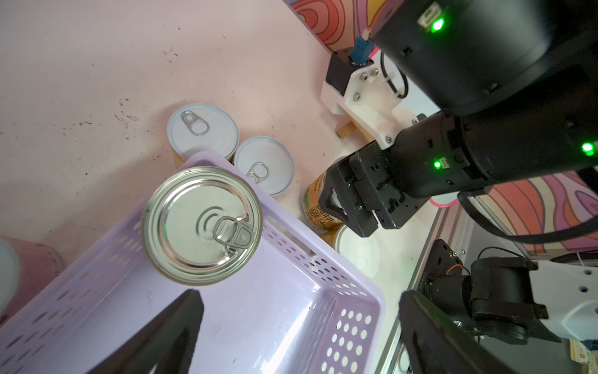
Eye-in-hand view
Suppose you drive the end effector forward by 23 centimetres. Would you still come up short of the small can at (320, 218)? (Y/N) N
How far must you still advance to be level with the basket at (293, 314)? 10 centimetres
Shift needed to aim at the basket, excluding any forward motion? Left 1 centimetre and down 17 centimetres
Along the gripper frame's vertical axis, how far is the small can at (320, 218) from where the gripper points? Down 9 centimetres
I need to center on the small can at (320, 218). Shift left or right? Right
